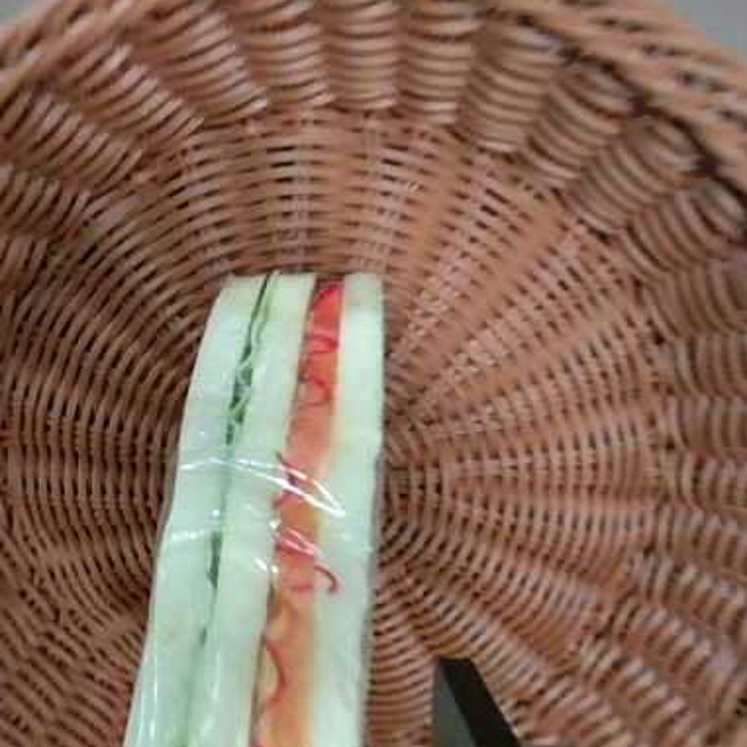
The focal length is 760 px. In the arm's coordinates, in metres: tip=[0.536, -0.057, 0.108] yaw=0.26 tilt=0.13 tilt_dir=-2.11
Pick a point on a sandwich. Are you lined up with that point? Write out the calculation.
Sandwich: pixel (267, 593)
Where the gripper would land: (215, 669)
Offset right in the picture ~ 0.011 m
Offset up in the picture ~ 0.013 m
Picture right, in the arm's axes = (cos(yaw), sin(yaw)) = (cos(0.26), sin(0.26)) = (0.966, 0.257)
Picture up, in the arm's axes = (-sin(yaw), cos(yaw)) = (-0.257, 0.966)
Move = offset right * picture right + offset up * picture up = 0.011 * (0.966, 0.257) + 0.013 * (-0.257, 0.966) = (0.007, 0.015) m
Goal = tip + move = (0.536, -0.057) + (0.007, 0.015) = (0.543, -0.042) m
Length of the move = sqrt(0.007**2 + 0.015**2) = 0.017 m
Lined up (within 0.02 m)? 0.017 < 0.02, so yes
